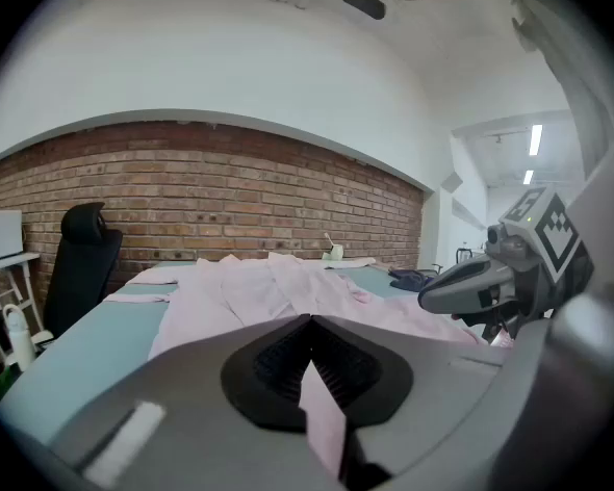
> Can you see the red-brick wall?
yep
